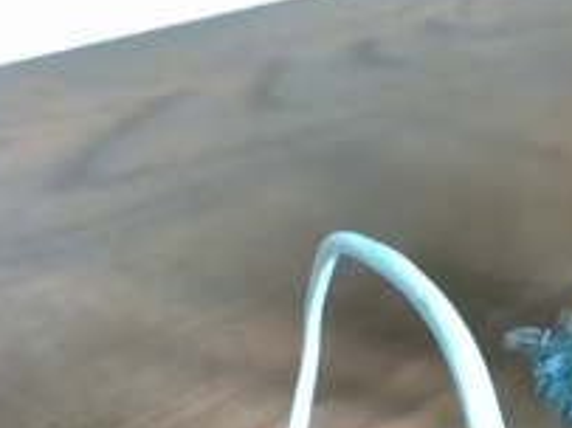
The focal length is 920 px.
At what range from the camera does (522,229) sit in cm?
58.1

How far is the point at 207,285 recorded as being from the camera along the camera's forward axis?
522 mm

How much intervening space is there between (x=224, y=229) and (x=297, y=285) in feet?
0.184

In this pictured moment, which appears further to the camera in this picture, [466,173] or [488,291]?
[466,173]

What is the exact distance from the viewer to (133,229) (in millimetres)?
545

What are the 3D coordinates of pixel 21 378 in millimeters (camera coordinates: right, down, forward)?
(-121, 79, 474)

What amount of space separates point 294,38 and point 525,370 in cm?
30.4

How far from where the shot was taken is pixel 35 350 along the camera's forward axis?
0.485 metres

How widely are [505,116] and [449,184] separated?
9.1 centimetres

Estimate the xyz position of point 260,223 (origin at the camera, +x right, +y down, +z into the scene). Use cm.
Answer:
(-1.2, 0.6, 55.7)

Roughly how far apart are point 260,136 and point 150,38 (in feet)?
0.364

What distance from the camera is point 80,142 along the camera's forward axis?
58.6cm

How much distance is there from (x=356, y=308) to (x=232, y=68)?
0.209 meters

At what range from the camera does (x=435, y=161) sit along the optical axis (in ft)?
2.009

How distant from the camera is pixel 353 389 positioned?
485 mm

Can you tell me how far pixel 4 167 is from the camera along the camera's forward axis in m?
0.565

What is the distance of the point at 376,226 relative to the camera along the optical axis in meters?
0.566

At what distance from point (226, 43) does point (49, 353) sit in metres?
0.270

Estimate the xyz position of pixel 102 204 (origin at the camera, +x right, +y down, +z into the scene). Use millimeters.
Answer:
(-97, -4, 554)
